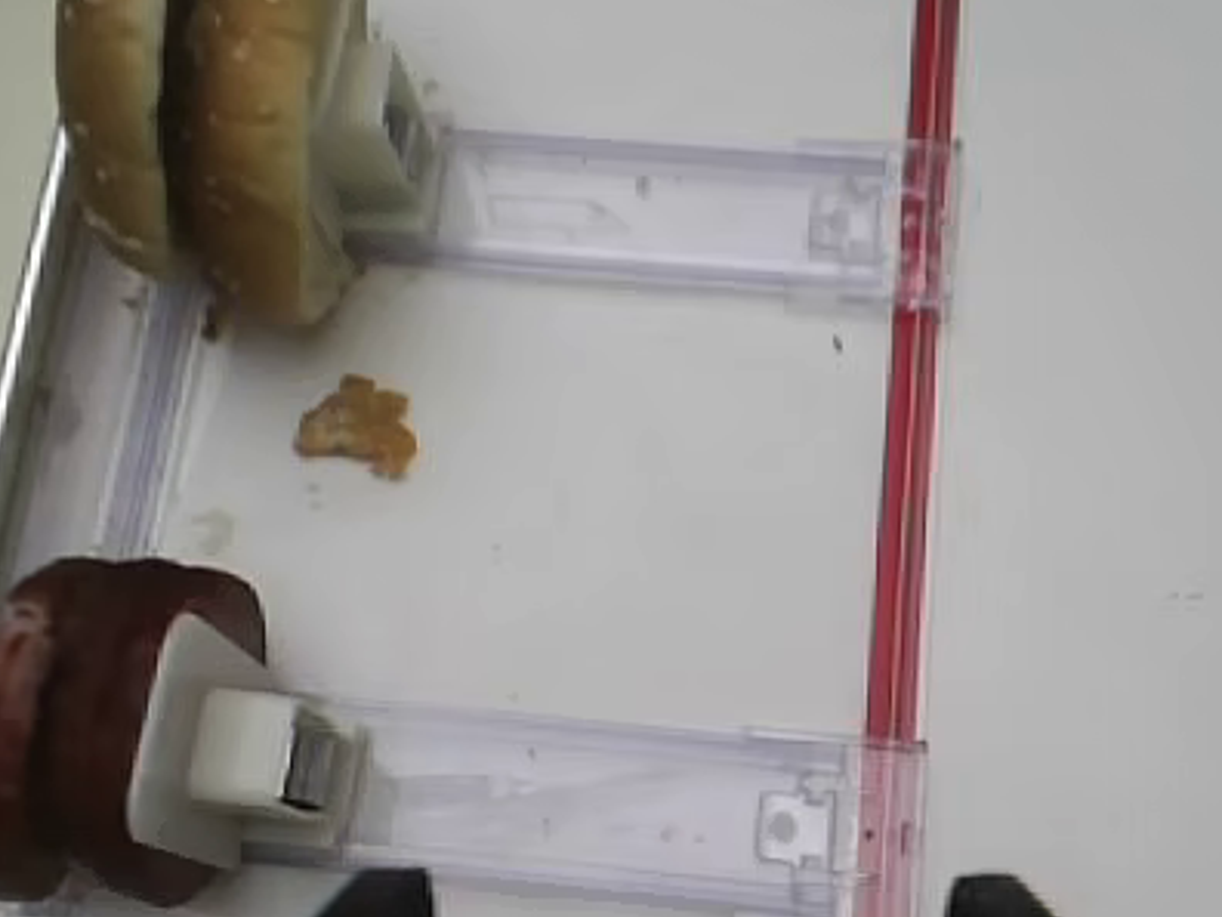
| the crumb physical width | 24 millimetres |
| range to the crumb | 326 millimetres |
